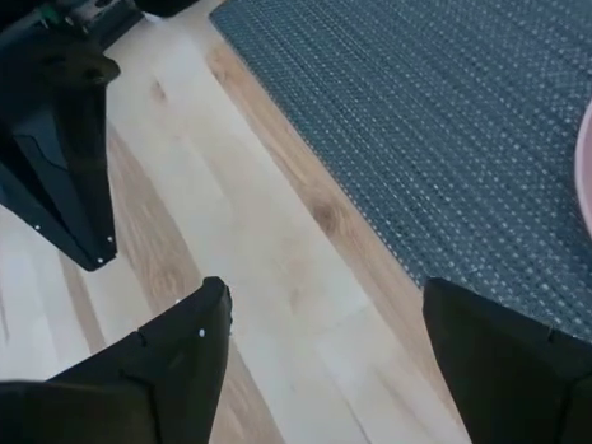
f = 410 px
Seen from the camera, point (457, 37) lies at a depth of 27.3 cm.
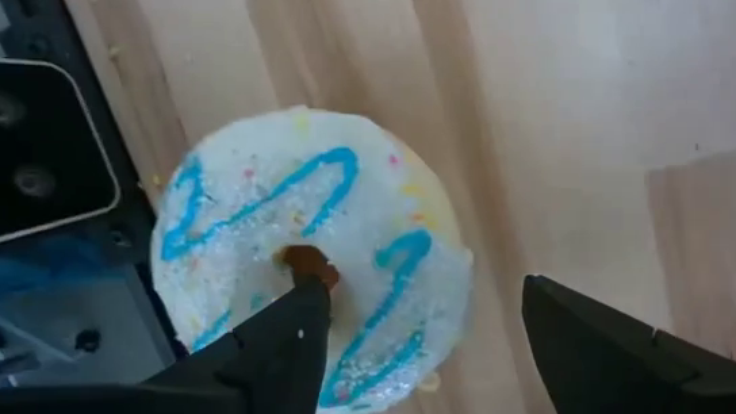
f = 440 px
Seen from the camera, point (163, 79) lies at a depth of 13.1 cm.
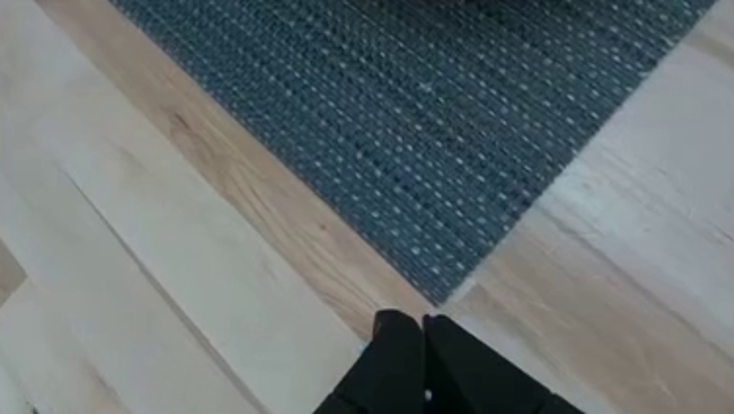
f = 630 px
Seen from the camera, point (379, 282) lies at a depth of 23.3 cm.
